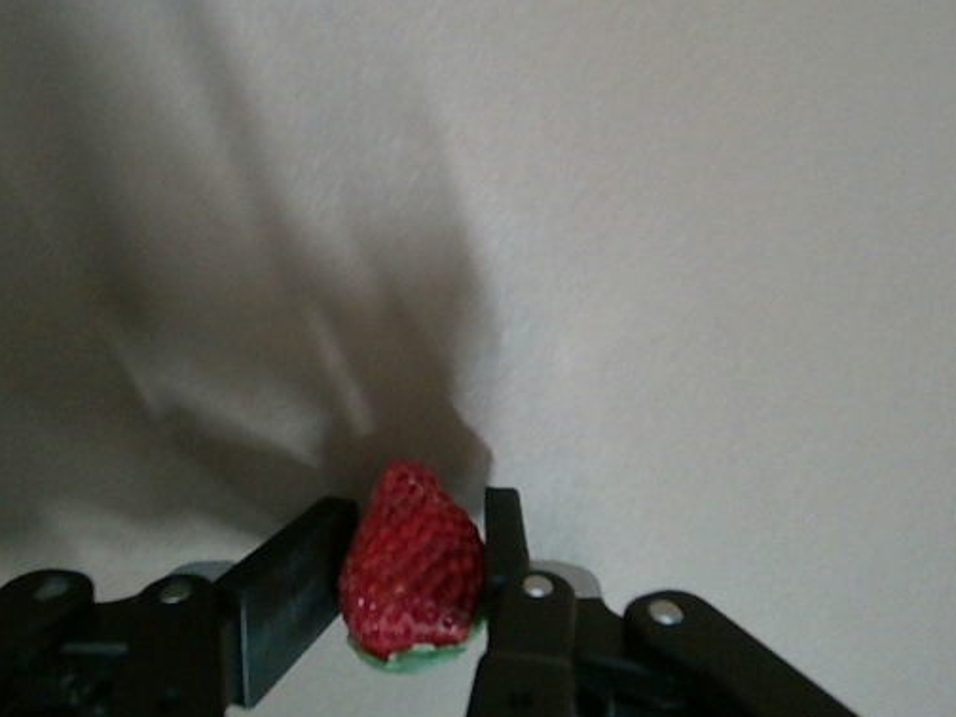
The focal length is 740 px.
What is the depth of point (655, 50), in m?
0.136
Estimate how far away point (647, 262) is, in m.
0.152
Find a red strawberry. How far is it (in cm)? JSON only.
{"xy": [410, 564], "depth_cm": 13.0}
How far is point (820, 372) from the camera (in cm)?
17.7
